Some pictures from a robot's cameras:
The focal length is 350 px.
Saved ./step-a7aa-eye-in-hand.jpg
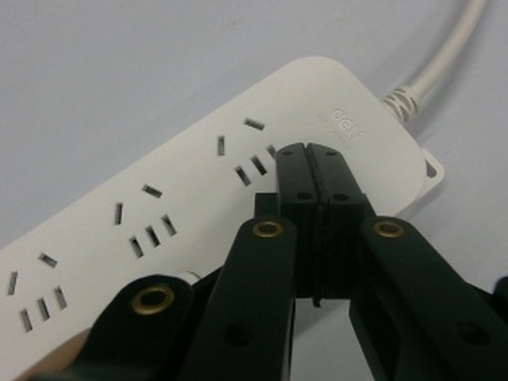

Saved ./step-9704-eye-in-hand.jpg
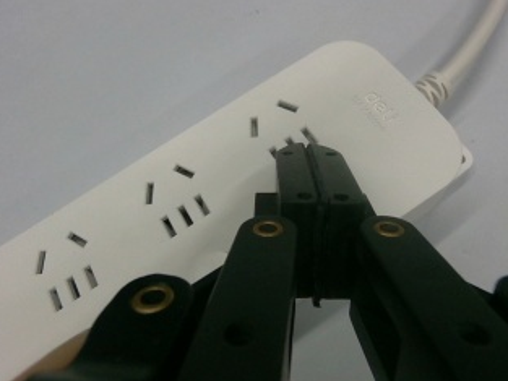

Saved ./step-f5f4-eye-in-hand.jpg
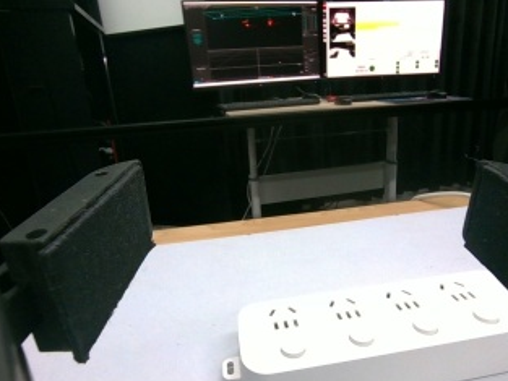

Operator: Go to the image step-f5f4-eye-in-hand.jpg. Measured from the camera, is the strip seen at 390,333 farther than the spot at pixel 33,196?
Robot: no
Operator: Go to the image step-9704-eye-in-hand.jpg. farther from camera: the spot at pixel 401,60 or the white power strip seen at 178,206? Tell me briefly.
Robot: That's the spot at pixel 401,60.
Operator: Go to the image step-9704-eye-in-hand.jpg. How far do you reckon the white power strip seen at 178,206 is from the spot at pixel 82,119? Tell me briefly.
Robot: Best guess: 95 mm.
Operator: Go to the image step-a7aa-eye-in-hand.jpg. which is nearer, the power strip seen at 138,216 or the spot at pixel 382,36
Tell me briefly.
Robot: The power strip seen at 138,216 is nearer.
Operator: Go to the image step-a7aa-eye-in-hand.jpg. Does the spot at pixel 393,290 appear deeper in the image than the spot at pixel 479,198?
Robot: no
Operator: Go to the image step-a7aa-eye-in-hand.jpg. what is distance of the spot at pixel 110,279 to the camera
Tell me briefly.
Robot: The depth is 115 mm.
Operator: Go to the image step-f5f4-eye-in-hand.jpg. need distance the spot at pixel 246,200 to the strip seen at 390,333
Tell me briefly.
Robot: It's about 1879 mm.
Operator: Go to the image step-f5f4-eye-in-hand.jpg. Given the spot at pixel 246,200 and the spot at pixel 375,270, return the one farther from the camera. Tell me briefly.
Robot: It would be the spot at pixel 246,200.
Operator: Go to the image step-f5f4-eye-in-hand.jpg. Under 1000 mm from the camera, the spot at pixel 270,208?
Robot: no
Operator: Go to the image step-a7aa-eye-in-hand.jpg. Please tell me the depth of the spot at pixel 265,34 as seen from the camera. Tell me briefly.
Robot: Roughly 176 mm from the viewpoint.
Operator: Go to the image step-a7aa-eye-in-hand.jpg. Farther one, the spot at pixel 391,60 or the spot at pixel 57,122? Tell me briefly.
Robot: My answer is the spot at pixel 57,122.
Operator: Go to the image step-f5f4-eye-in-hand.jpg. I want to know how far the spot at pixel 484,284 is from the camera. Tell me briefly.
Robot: It's 243 mm away.
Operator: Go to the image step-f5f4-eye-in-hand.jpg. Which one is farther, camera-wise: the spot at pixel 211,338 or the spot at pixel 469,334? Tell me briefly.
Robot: The spot at pixel 211,338, it's more distant.
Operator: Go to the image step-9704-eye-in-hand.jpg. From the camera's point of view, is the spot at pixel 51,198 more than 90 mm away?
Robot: yes
